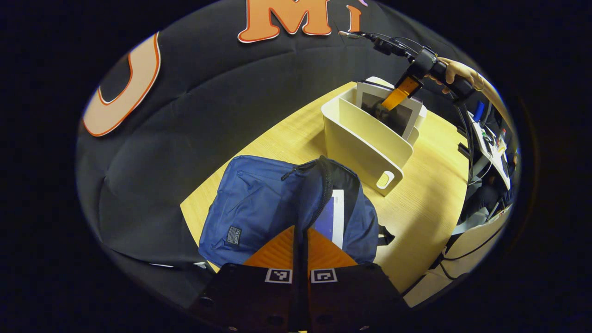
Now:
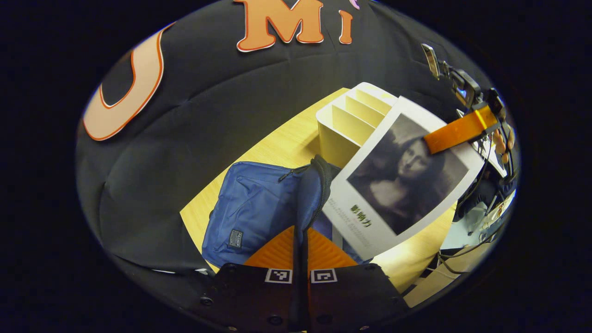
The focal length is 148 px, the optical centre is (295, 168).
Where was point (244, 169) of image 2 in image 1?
[245, 164]
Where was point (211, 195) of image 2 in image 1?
[211, 188]
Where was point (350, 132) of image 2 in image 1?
[357, 127]
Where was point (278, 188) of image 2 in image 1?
[279, 185]
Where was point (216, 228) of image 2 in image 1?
[214, 223]
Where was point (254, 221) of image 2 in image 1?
[253, 218]
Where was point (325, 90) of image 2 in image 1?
[332, 83]
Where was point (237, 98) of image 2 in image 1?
[238, 89]
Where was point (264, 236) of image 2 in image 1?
[264, 234]
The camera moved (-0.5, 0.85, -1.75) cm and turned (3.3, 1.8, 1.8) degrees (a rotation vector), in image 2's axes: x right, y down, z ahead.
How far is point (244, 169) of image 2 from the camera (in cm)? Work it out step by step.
Same point in image 1: (245, 164)
Lens distortion: small
With the camera's turn undone = (245, 164) rotated by (-3.3, -1.8, -1.8) degrees = (240, 174)
Shift in y = 174 - 169 = 5 px, too small to triangulate
Depth ≈ 36.0 cm
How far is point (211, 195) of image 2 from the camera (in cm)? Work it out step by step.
Same point in image 1: (211, 188)
Lens distortion: too large to triangulate
Depth ≈ 44.7 cm
